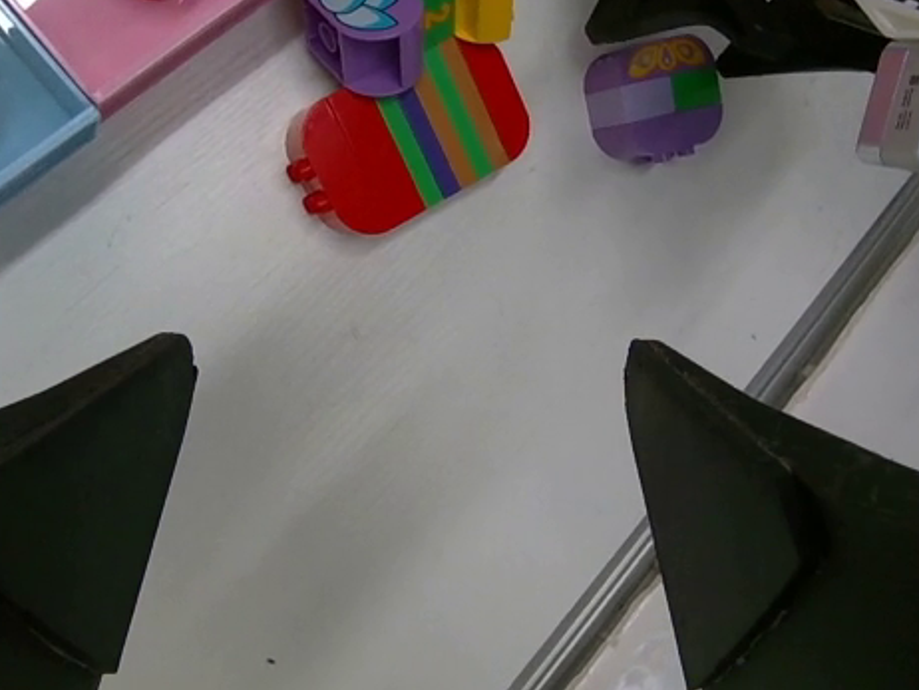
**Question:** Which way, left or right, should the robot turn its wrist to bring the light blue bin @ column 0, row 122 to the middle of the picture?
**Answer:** Left.

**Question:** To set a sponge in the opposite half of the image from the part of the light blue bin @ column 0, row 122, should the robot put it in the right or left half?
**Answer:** Right.

